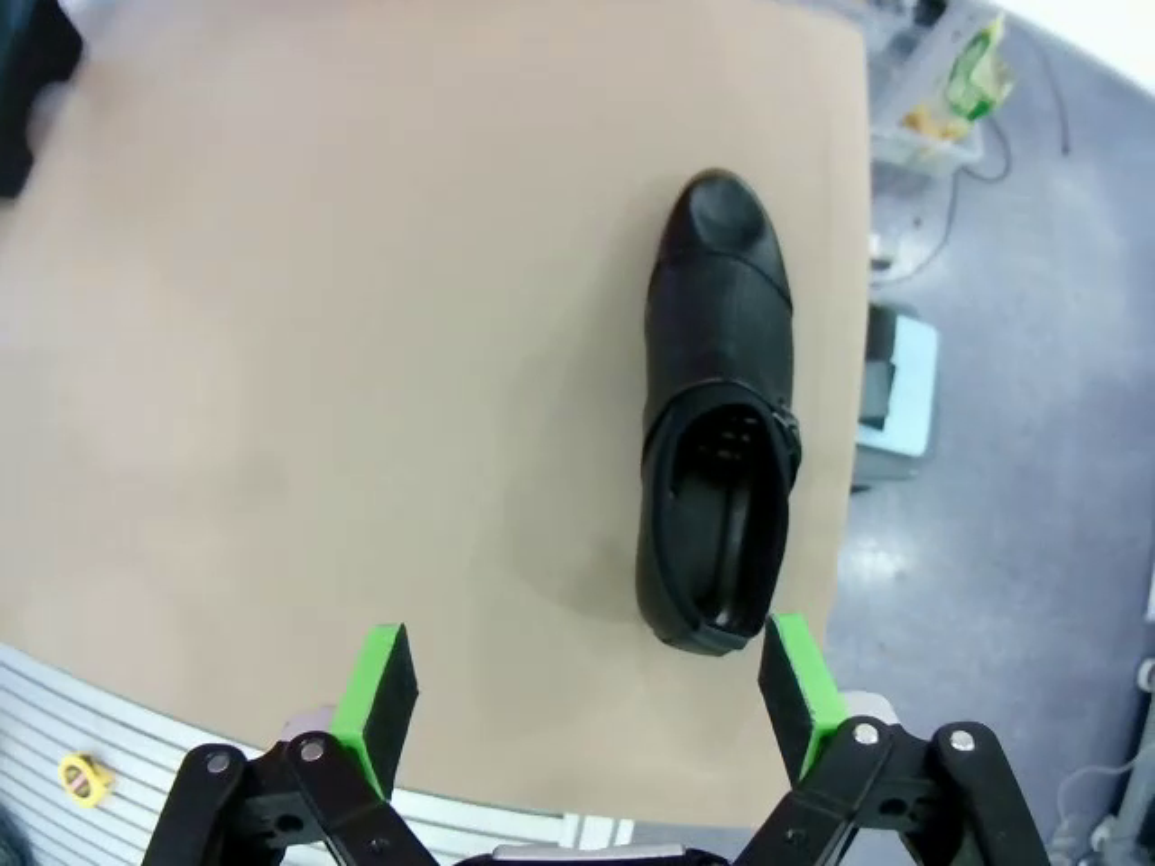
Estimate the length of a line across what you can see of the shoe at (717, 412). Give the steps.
True span ≈ 7.4 cm
Edges: (645, 410), (794, 416)
Apparent span = √((794 - 645)² + (416 - 410)²) = 149 px
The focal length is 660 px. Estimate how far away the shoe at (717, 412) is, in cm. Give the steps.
Distance from the camera = focal length · true span / apparent span = 660 · 7.4 / 149 = 32.8 cm
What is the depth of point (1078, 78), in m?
1.425
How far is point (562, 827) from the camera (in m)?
0.499
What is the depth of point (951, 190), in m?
1.375
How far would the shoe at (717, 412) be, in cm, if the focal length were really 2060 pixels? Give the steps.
Distance from the camera = focal length · true span / apparent span = 2060 · 7.4 / 149 = 102.3 cm
